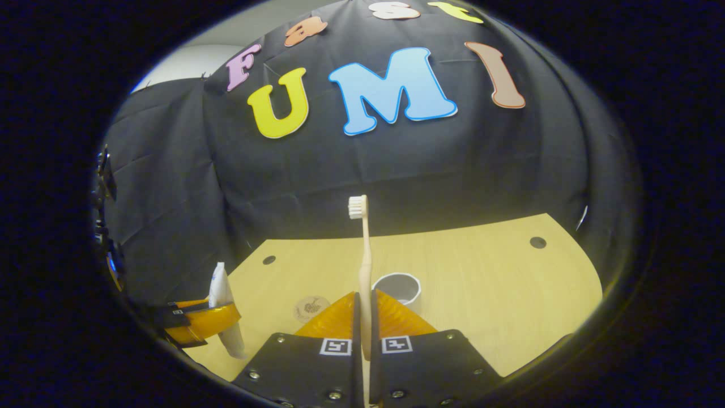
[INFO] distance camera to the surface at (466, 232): 47.3 cm
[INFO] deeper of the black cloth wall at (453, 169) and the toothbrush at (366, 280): the black cloth wall
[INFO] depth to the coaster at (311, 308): 33.9 cm
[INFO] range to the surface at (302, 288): 41.1 cm
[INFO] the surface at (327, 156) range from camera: 58.4 cm
